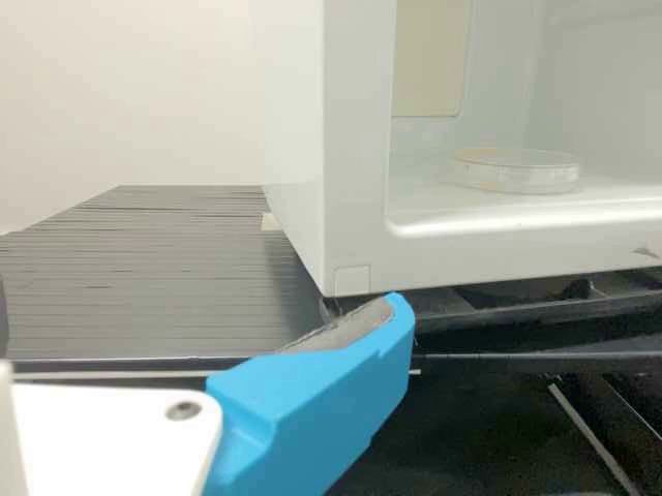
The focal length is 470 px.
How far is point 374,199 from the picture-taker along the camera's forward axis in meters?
0.223

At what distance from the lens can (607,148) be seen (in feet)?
1.367

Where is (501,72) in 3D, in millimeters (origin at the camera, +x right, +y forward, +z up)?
(180, 496, 185)

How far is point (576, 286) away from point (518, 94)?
0.295 meters

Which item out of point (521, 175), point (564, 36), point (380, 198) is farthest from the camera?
point (564, 36)

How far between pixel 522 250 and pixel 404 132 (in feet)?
0.962

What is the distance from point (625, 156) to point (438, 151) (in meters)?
0.181

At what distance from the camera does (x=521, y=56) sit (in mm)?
493

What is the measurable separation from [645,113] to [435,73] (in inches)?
7.70

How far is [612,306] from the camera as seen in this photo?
0.929ft

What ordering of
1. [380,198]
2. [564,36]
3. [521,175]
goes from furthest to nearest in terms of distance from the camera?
[564,36], [521,175], [380,198]

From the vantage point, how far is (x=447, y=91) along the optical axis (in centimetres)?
49.3

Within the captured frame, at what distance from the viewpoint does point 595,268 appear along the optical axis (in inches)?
10.28

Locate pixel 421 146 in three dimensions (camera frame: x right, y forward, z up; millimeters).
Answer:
(101, 517, 112)

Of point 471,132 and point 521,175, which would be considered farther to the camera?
point 471,132

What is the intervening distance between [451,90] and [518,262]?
0.302 m

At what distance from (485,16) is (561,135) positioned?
0.471 ft

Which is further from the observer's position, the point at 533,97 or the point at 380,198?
the point at 533,97

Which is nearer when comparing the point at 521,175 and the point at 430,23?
the point at 521,175

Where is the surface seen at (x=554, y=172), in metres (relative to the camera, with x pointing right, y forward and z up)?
(0.149, 0.312, 0.050)

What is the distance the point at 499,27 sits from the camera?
1.578 feet

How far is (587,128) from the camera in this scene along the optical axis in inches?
17.29

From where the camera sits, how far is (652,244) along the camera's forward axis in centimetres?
26.6
